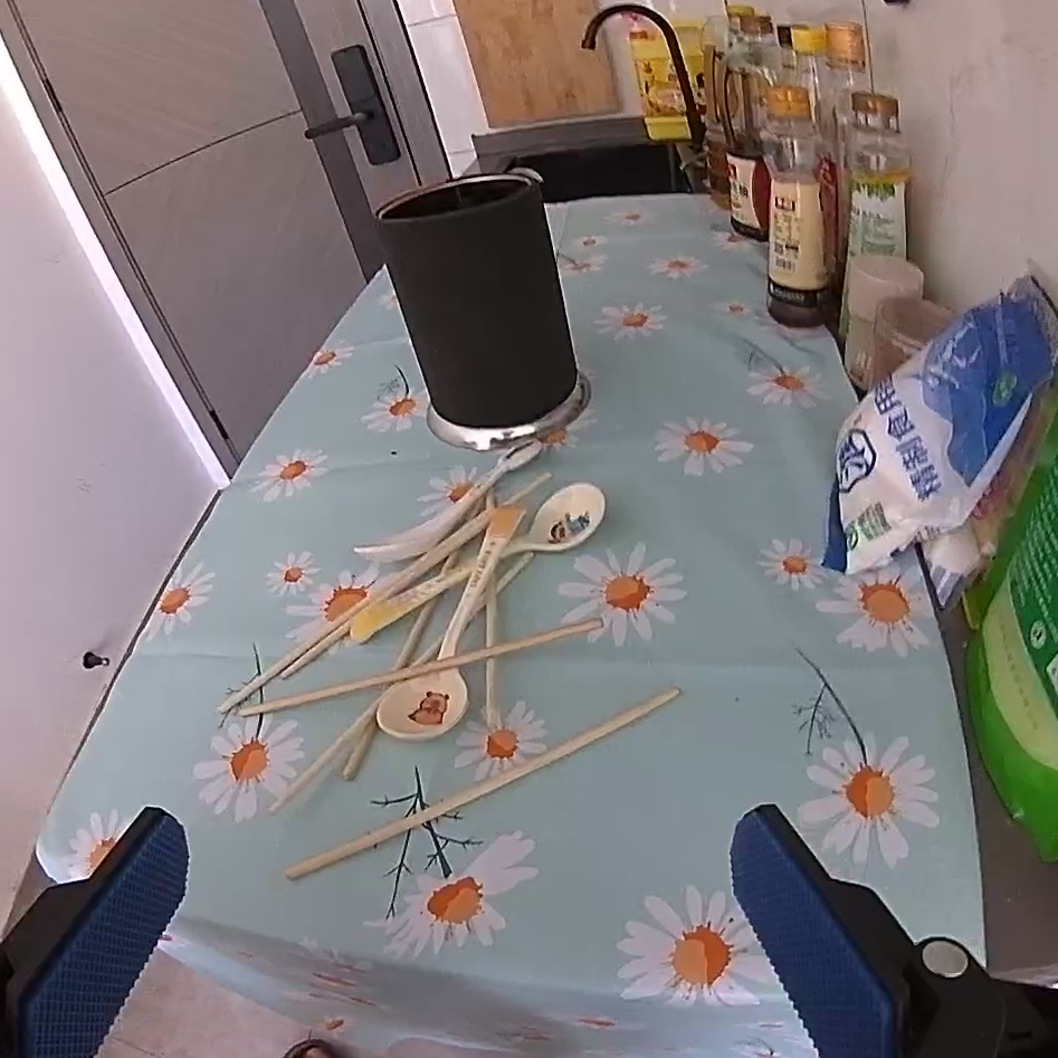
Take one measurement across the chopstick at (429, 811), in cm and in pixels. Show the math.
Real span ≈ 19.1 cm
Endpoints: (289, 877), (676, 696)
Apparent span = sqrt((676 - 289)^2 + (877 - 696)^2) = 427 px
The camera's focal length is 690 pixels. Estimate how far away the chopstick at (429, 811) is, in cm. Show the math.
Depth = focal length * real span / apparent span = 690 * 19.1 / 427 = 30.9 cm
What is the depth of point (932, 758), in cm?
23.9
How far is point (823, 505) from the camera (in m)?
0.34
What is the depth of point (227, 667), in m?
0.38
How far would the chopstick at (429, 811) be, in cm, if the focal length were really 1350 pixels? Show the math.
Depth = focal length * real span / apparent span = 1350 * 19.1 / 427 = 60.4 cm
